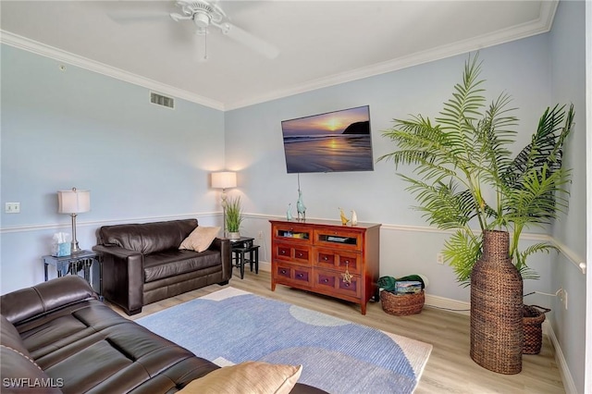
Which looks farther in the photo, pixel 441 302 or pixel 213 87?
pixel 213 87

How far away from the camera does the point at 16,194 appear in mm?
2844

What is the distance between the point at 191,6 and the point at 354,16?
133 cm

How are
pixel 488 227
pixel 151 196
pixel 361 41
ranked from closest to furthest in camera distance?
pixel 488 227, pixel 361 41, pixel 151 196

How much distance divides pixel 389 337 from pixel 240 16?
302cm

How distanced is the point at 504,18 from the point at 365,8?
4.04ft

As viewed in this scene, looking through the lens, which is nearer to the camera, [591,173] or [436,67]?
[591,173]

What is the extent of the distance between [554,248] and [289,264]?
251 cm

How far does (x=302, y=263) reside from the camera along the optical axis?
3.34 meters

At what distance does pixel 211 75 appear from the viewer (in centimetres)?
367

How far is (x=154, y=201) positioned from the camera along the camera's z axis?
401 centimetres

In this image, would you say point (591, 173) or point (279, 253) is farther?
point (279, 253)

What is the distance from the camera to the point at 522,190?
6.17ft

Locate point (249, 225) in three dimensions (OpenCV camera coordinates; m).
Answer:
(-0.77, 0.47, 4.67)

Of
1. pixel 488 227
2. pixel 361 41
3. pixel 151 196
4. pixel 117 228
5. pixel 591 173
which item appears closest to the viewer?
pixel 591 173

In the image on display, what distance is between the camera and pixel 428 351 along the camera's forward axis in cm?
218

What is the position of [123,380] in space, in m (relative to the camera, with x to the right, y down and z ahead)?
(-0.70, 0.75, 1.14)

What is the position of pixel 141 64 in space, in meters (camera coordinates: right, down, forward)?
(-1.83, -1.58, 3.35)

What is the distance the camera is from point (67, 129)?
3.20 meters

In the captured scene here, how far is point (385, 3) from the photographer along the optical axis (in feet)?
7.36

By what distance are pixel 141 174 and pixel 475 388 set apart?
4.16 meters

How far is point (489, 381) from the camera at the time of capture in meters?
1.86

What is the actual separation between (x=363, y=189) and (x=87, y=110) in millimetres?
3441
